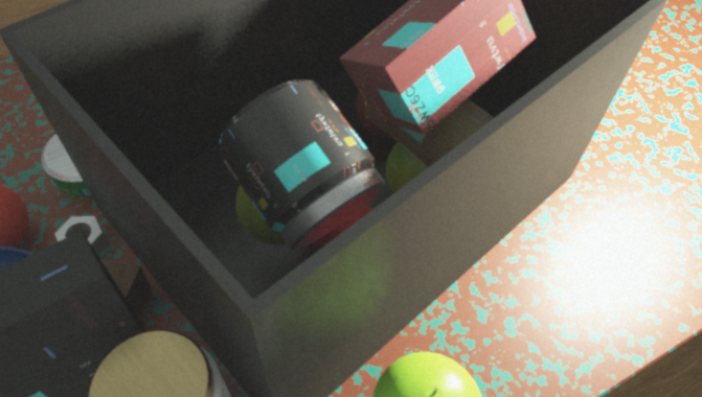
<question>Does the spot at (547, 168) or the spot at (256, 344) sit farther from the camera? Format: JSON</question>
<answer>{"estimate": "spot at (547, 168)"}</answer>
<question>What depth does the camera see the spot at (535, 71) at? Measure in inches. Format: JSON</question>
<answer>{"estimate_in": 22.0}</answer>
<question>Next, the distance between the spot at (456, 219) and the spot at (256, 344). Measure in inches. Format: JSON</question>
<answer>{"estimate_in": 7.1}</answer>
